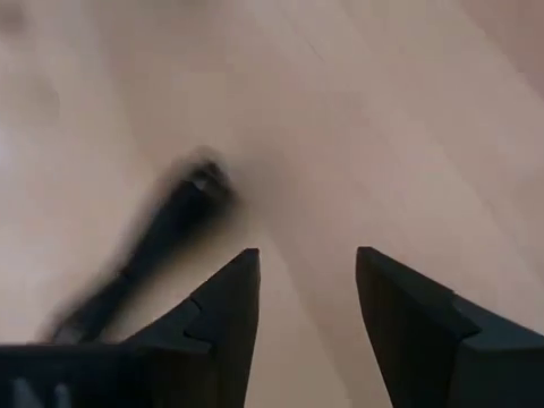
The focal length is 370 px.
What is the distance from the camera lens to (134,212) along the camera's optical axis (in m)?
0.22

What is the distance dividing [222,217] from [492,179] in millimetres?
131

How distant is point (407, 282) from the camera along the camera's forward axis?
8.1 centimetres

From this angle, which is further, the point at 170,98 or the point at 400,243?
the point at 170,98

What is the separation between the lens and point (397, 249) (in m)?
0.17

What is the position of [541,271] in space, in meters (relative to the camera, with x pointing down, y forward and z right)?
(0.028, 0.149, 0.111)

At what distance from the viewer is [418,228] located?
6.59 inches

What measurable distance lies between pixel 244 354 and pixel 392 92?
0.15 meters

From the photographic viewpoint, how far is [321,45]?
8.08 inches

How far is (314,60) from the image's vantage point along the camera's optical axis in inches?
8.04

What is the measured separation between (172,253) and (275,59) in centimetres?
12.4

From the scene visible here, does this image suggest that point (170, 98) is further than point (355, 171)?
Yes

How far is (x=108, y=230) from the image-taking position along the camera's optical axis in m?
0.22

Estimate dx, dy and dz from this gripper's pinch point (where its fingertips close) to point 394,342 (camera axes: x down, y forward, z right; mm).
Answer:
(13, -26, 15)

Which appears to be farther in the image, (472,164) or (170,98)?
(170,98)

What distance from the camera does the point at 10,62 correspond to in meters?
0.28

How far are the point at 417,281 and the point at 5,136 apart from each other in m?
0.30

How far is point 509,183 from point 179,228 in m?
0.16

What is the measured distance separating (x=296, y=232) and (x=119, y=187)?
114mm

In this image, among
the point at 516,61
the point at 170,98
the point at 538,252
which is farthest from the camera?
the point at 170,98

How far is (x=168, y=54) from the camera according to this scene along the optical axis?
9.34 inches

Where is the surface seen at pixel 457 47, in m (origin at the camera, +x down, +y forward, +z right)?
(-0.079, 0.182, 0.093)

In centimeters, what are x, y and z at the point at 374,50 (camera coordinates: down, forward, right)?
(-8.2, 19.5, 5.5)

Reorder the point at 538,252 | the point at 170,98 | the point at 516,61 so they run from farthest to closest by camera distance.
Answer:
the point at 170,98 > the point at 516,61 > the point at 538,252

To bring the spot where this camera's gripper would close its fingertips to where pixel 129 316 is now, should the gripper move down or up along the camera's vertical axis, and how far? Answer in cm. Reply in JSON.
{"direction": "down", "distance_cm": 4.3}

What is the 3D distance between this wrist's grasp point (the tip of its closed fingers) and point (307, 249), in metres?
0.07

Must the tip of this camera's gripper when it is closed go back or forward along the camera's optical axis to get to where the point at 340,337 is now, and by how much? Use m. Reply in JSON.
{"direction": "forward", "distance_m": 0.058}
